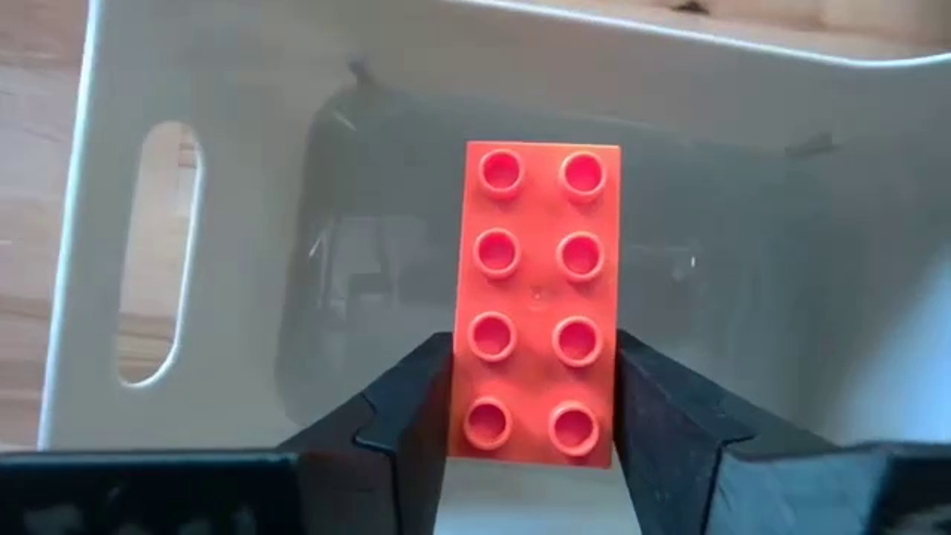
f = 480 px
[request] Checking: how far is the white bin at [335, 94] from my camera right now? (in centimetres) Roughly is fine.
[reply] That's 16 centimetres.
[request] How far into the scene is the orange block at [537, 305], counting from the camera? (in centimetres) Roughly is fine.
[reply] It's about 10 centimetres away.
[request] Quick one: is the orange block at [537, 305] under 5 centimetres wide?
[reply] Yes.
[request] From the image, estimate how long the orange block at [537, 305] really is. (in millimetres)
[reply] It comes to about 63 millimetres.
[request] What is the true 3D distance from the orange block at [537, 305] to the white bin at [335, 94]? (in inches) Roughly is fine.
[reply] Best guess: 4 inches.
